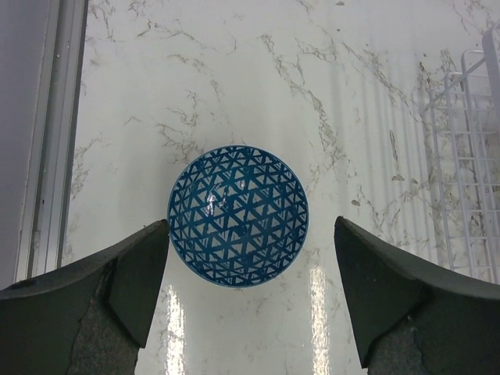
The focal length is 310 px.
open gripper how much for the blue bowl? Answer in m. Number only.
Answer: 0.116
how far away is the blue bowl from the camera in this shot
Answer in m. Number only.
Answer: 0.301
